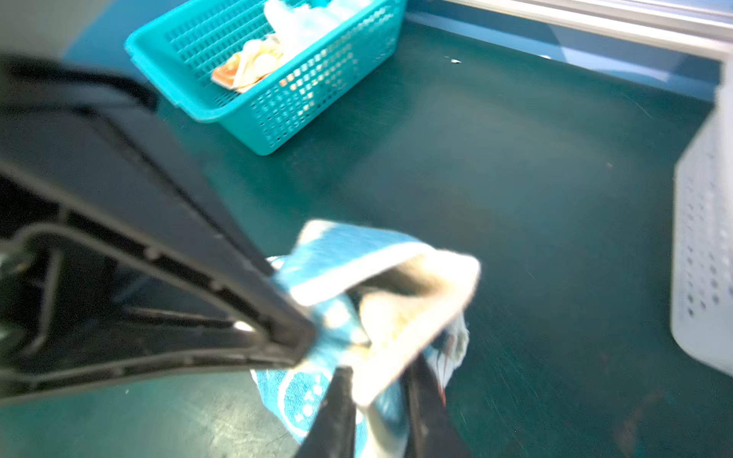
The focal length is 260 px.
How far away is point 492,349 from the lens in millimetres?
224

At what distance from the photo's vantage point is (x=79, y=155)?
5.1 centimetres

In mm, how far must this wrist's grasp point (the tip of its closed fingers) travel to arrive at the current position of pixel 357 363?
14

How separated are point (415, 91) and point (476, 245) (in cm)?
24.3

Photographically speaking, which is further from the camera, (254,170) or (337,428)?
(254,170)

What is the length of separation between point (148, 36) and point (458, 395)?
0.557m

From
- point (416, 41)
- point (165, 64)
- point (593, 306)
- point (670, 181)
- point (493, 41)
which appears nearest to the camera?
point (593, 306)

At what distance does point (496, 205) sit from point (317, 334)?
0.263 metres

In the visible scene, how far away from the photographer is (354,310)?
8.7cm

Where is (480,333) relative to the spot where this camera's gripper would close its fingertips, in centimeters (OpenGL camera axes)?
(10.2, -5.2, -13.6)

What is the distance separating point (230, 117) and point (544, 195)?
348mm

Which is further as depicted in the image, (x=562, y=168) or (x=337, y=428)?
(x=562, y=168)

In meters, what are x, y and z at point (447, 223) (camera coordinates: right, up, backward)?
(0.087, -0.012, -0.283)

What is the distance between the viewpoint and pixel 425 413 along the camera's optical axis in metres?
0.061

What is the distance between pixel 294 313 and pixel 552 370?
0.240 metres

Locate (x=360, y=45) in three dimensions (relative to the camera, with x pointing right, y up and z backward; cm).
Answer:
(-1.0, 20.7, -34.2)

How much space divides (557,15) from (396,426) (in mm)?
440

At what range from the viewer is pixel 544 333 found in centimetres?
22.4

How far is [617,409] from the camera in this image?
19.5 cm

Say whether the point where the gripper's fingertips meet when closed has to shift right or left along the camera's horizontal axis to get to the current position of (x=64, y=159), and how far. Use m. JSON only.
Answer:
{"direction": "left", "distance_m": 0.057}

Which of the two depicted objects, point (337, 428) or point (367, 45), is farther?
point (367, 45)

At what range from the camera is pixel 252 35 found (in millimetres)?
452

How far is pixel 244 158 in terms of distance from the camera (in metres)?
0.367

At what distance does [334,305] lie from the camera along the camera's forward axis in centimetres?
8.3

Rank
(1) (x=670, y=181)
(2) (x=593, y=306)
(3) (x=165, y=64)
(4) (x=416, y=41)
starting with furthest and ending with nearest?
1. (4) (x=416, y=41)
2. (3) (x=165, y=64)
3. (1) (x=670, y=181)
4. (2) (x=593, y=306)

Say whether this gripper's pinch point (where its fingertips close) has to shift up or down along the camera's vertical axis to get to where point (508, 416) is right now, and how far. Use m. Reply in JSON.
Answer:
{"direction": "down", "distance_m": 0.101}

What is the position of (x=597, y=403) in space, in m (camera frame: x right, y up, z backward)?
(0.177, -0.140, -0.198)
